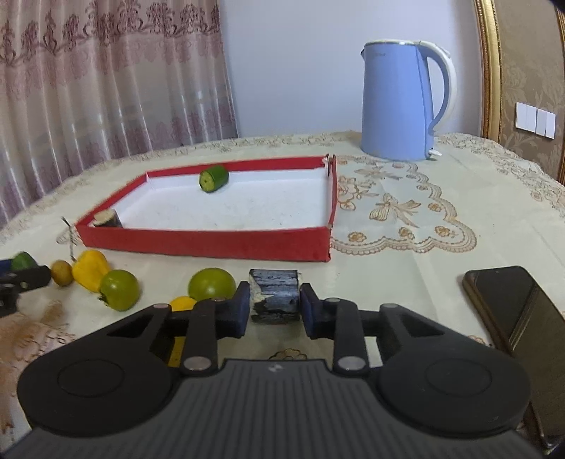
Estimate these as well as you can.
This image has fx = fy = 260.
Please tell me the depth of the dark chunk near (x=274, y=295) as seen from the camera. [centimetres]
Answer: About 15.4 cm from the camera.
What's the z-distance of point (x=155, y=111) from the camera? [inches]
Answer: Maybe 40.6 in.
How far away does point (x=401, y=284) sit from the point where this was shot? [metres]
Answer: Close to 0.186 m.
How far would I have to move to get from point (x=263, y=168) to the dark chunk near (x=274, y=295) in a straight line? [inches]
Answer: Around 10.4 in, point to point.
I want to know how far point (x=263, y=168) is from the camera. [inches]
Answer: It's 15.2 in away.
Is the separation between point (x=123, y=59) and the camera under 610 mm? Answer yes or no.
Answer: No
